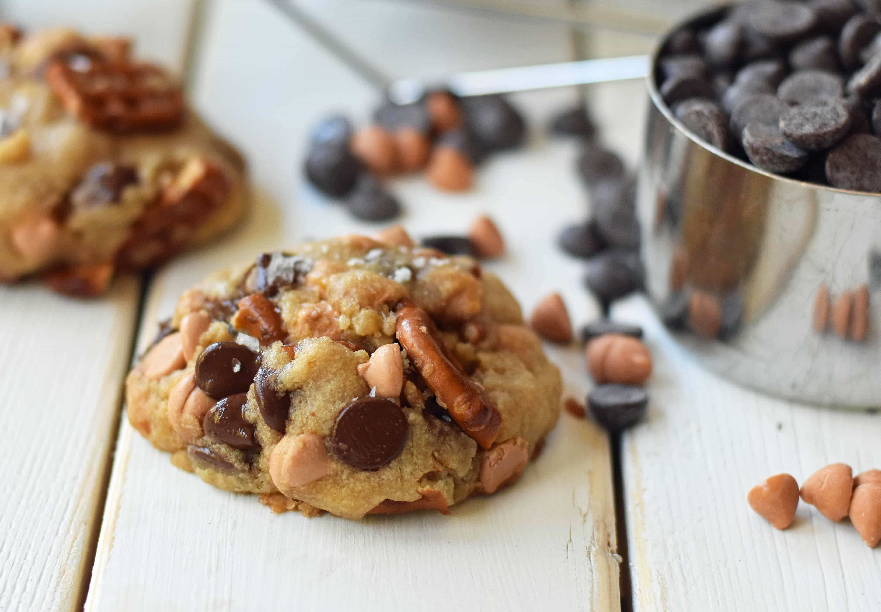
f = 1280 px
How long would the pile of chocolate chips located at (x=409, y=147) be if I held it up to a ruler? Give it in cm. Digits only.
5.0
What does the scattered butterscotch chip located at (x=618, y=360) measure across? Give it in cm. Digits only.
1.2
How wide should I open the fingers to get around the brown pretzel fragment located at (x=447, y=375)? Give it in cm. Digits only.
0.6
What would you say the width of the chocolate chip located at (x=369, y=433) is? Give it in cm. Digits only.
1.2
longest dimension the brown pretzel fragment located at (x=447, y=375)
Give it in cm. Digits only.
2.6
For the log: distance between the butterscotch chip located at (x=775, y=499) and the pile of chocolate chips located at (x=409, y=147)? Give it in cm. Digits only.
12.5
